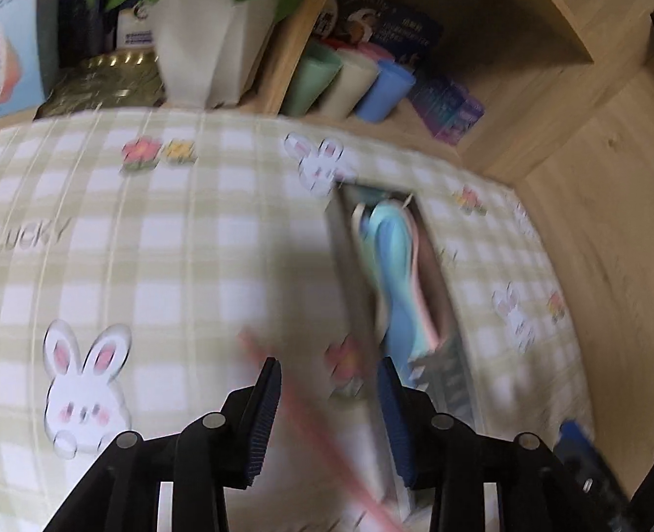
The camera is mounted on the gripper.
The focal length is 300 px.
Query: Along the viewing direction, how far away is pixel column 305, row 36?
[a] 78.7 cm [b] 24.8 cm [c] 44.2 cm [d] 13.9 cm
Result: [b] 24.8 cm
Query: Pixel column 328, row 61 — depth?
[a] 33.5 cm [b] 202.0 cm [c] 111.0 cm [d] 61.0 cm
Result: [a] 33.5 cm
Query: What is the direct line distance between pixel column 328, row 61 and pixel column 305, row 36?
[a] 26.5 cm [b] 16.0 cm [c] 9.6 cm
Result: [c] 9.6 cm
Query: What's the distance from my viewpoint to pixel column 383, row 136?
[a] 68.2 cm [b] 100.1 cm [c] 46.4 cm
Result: [c] 46.4 cm
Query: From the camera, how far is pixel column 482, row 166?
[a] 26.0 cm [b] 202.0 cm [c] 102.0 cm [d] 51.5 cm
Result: [d] 51.5 cm
